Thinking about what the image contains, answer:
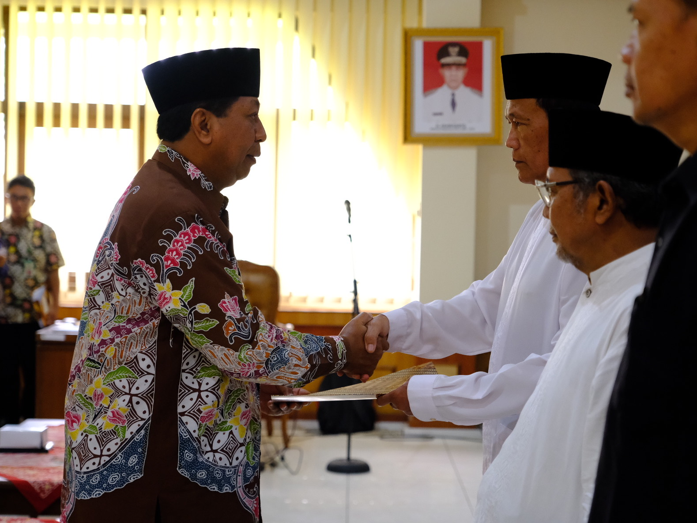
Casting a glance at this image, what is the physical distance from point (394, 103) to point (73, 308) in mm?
3038

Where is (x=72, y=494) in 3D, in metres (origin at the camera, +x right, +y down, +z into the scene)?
(-0.57, 0.48, 1.47)

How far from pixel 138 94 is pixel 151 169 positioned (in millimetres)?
4486

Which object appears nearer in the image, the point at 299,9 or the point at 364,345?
the point at 364,345

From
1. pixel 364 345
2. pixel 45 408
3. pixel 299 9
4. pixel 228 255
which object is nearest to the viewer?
pixel 228 255

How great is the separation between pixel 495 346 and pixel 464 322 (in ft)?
1.14

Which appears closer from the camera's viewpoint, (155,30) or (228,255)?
(228,255)

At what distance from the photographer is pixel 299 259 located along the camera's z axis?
18.9 ft

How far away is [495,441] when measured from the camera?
6.09 feet

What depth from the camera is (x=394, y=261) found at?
18.7 ft

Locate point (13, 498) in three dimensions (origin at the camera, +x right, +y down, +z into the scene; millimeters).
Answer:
(-1222, 867, 2630)

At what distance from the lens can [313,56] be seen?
5667 millimetres

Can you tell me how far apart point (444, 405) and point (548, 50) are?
428 cm

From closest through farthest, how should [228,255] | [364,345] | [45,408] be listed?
[228,255], [364,345], [45,408]

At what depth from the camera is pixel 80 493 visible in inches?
56.3

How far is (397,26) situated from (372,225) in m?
1.57

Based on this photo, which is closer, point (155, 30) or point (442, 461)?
point (442, 461)

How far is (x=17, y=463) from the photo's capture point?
285cm

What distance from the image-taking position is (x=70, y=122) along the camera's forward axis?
5740 mm

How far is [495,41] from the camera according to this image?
523 cm

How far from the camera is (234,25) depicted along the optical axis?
5.69 meters

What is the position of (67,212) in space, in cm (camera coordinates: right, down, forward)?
(-225, -39, 576)

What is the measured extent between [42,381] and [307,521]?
2073 millimetres
